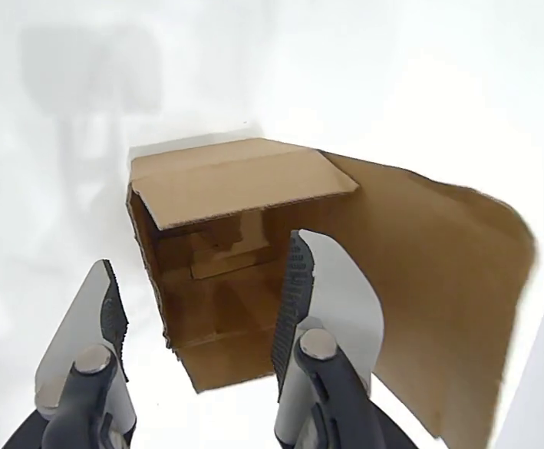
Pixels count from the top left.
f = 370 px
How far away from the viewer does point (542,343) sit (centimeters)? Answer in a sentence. I'd estimate 135.3 centimeters.
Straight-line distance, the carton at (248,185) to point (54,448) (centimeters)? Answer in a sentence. The distance is about 9.2 centimeters.
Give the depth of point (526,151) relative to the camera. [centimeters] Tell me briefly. Looks like 29.2 centimeters.
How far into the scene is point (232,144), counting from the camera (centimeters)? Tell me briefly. 20.7 centimeters from the camera.
